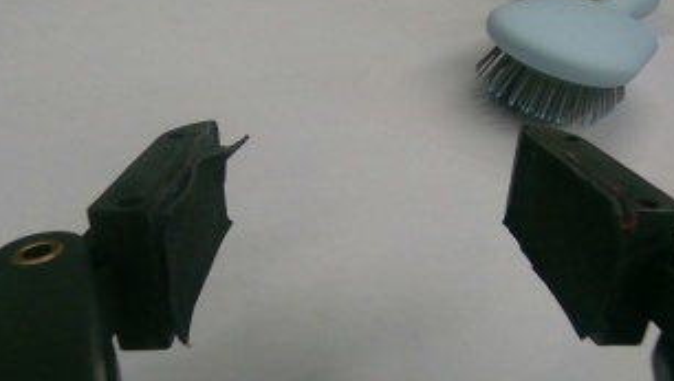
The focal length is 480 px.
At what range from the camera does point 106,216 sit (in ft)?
0.241

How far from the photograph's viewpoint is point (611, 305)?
0.261 feet

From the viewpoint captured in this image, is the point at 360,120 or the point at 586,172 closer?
the point at 586,172

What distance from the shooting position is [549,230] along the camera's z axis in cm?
9.5

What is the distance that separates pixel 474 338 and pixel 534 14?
0.156 m

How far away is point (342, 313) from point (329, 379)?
2.1cm

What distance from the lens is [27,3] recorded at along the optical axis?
0.797 ft

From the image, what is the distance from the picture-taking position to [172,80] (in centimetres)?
21.5

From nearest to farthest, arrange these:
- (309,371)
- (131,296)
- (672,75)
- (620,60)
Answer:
(131,296) → (309,371) → (620,60) → (672,75)

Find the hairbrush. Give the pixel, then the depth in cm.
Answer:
(569, 47), 20.0 cm

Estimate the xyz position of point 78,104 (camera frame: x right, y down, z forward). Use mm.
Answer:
(-105, -35, 193)

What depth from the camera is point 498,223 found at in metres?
0.182

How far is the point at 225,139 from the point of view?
192 mm

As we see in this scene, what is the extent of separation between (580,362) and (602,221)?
86 mm

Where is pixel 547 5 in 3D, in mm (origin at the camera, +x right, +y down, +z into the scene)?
(104, -91, 233)

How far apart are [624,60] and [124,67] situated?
22.4cm

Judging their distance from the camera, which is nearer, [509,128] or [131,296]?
[131,296]

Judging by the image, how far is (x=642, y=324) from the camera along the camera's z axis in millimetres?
81
